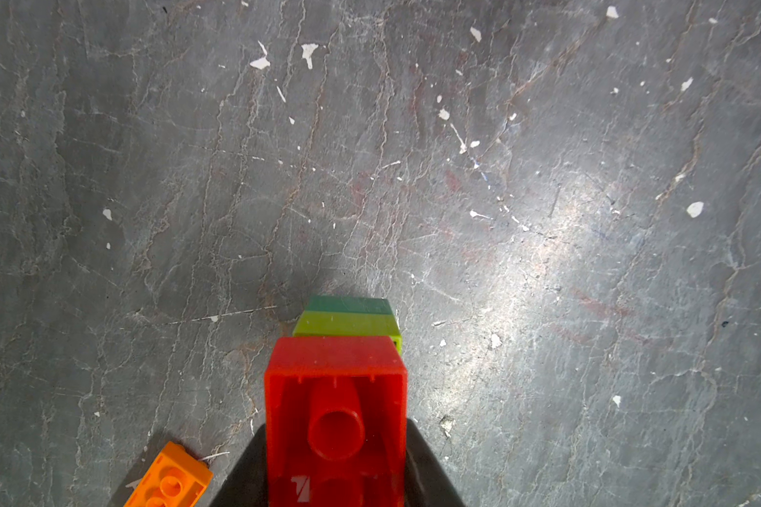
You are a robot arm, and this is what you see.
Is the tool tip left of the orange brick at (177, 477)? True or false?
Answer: false
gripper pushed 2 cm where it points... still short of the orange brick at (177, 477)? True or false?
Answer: true
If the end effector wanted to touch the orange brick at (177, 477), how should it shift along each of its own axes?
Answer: left by 8.8 cm, then down by 9.8 cm, then forward by 5.0 cm
